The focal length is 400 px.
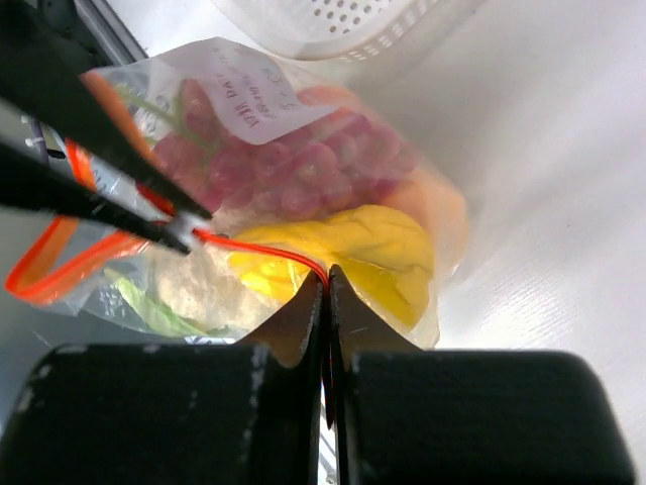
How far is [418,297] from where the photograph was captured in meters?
0.160

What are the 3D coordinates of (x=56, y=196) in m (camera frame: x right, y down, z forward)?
(-0.063, -0.009, 0.091)

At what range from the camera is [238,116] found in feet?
0.536

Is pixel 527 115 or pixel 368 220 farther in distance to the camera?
pixel 527 115

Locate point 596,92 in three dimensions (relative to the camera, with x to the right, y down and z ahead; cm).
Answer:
(20.0, -10.2, 27.9)

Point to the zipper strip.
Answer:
[257, 248]

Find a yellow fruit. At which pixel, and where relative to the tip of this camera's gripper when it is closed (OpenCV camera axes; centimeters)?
[368,253], offset (2.0, -0.9, 0.7)

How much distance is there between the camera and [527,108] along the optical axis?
29.5 cm

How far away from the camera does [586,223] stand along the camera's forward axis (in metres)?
0.283

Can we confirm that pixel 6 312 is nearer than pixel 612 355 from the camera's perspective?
No

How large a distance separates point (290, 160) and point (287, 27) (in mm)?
240

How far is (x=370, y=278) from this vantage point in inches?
6.10

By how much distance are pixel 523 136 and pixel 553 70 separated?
0.052 meters

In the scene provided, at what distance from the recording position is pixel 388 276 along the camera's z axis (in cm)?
15.8

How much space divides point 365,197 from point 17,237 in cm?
51.4

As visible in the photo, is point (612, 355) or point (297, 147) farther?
point (612, 355)

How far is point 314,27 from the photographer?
13.60 inches

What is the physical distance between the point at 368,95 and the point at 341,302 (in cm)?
26.7

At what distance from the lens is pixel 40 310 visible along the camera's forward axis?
1.569 feet
